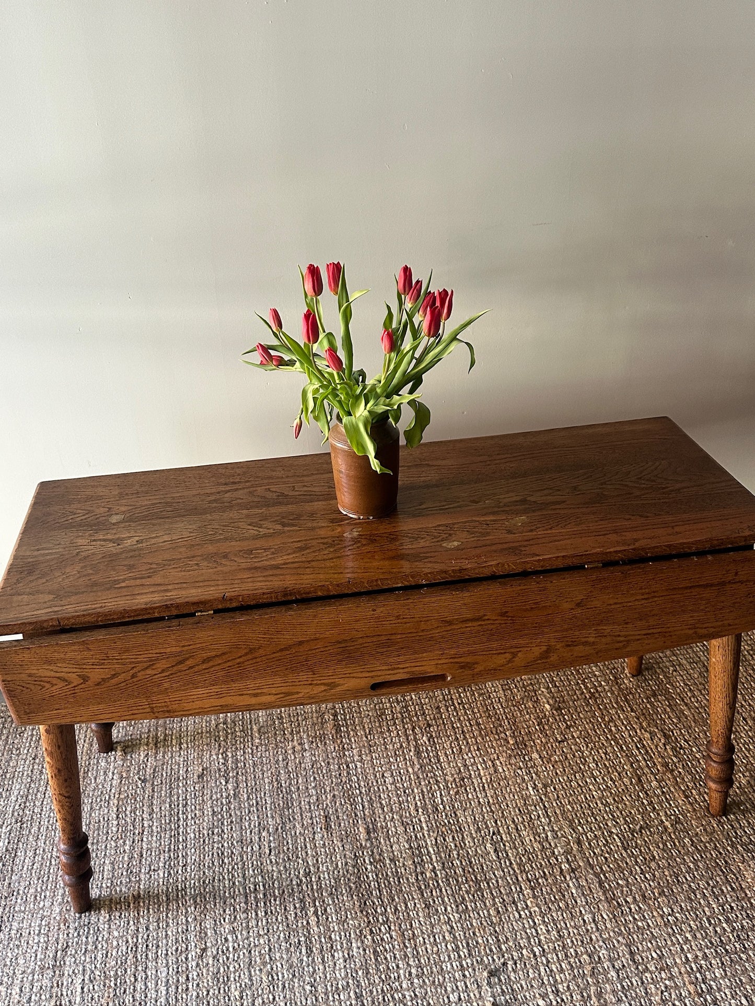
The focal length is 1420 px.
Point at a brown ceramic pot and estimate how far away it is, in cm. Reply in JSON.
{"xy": [362, 476], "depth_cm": 278.5}
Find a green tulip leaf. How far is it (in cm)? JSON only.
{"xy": [362, 439], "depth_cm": 268.8}
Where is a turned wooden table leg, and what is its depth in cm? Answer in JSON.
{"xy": [68, 812], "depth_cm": 276.1}
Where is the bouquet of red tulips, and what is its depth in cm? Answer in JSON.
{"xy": [337, 368], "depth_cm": 265.5}
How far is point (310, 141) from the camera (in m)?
3.011
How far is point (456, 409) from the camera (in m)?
3.375
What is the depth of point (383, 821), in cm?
302.2
